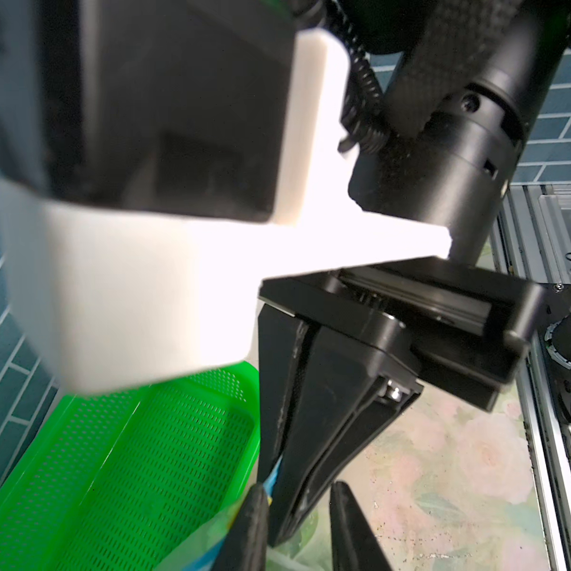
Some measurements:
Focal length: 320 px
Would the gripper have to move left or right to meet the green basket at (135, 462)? Left
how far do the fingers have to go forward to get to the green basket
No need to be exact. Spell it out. Nine inches
